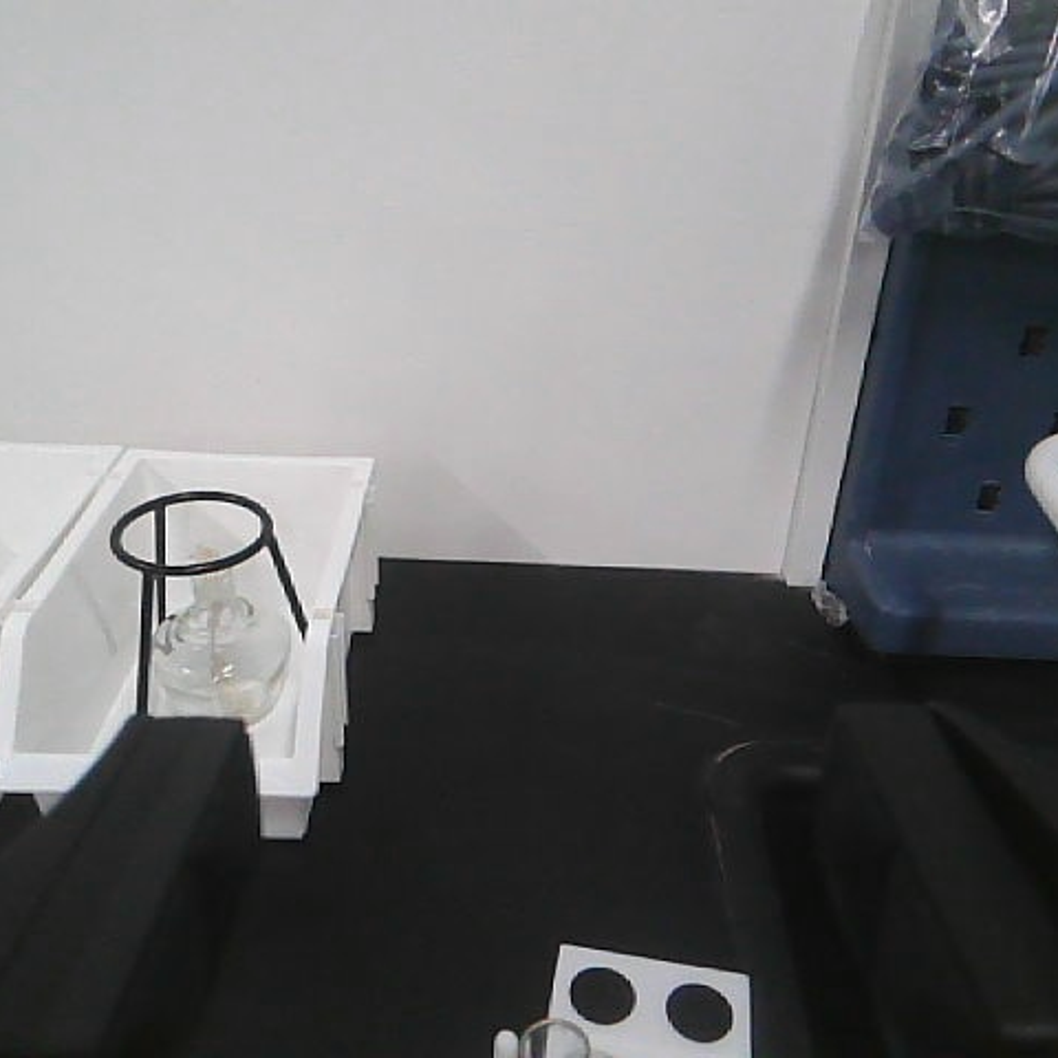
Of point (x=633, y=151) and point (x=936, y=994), point (x=936, y=994) is higher.
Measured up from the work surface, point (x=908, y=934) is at 36.3 centimeters.
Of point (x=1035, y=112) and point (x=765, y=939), point (x=765, y=939) is lower.
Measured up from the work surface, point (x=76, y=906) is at 36.8 centimeters.
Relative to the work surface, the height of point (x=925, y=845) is 36.8 centimeters.
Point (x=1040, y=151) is 32.3 centimeters above the work surface.
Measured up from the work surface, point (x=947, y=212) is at 29.1 centimeters.
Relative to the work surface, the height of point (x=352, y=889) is 0.0 centimeters.
